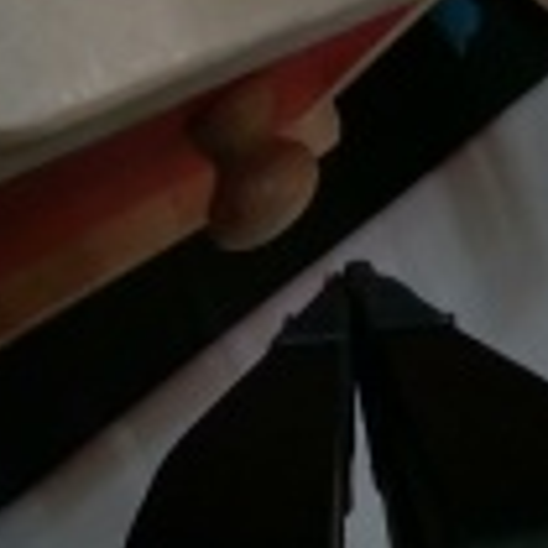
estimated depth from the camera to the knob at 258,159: 16.7 cm
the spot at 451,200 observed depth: 25.7 cm
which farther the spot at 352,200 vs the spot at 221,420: the spot at 352,200
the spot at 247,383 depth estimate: 10.5 cm
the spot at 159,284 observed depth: 19.8 cm
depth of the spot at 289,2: 10.7 cm
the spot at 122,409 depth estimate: 18.5 cm
